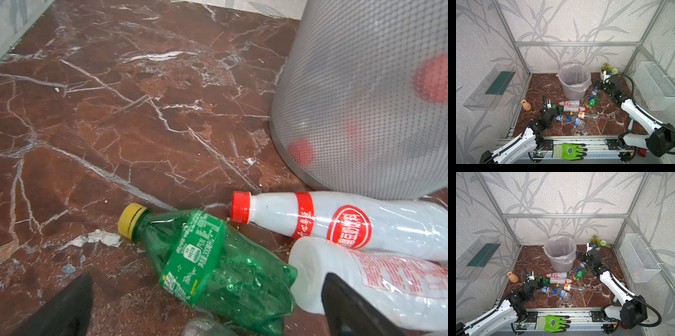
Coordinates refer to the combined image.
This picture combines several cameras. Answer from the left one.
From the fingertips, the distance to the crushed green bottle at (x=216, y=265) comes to 4 inches.
